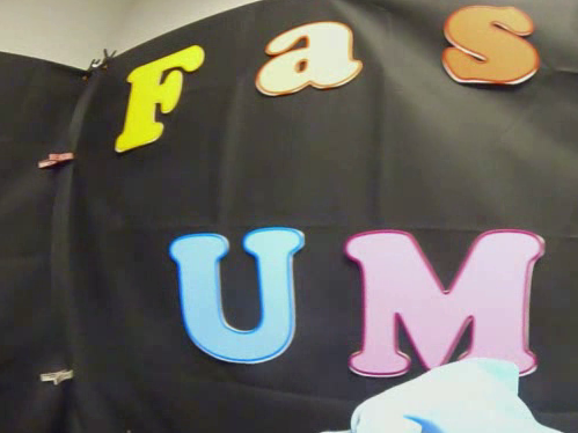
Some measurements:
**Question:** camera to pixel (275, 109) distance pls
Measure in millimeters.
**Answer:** 782 millimeters or so.

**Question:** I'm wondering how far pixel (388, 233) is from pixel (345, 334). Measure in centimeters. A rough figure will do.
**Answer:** ~23 centimeters

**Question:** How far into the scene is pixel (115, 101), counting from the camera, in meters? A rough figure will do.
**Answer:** I'd say 1.03 meters.

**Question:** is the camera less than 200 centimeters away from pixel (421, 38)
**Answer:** yes

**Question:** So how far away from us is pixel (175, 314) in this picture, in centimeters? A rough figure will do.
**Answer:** Depth: 82 centimeters.

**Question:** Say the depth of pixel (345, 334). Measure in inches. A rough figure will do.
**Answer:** Roughly 26 inches from the viewpoint.

